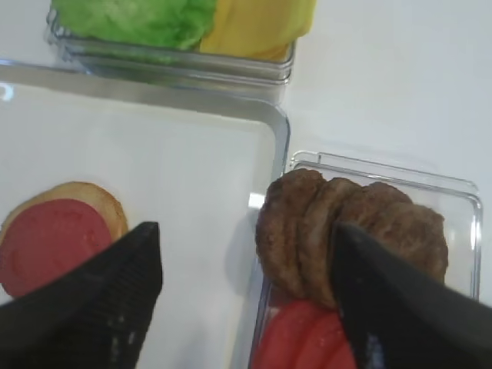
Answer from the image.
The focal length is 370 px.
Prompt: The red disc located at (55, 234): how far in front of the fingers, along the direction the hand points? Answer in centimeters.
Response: 13.9

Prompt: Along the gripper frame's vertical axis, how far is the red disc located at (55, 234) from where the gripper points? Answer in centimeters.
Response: down 7.7

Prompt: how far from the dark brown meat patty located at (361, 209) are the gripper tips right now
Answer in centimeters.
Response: 13.8

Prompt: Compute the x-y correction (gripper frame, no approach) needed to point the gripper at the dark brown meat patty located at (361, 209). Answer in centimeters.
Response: right 7.4 / down 4.2

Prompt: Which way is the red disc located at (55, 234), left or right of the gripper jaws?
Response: left

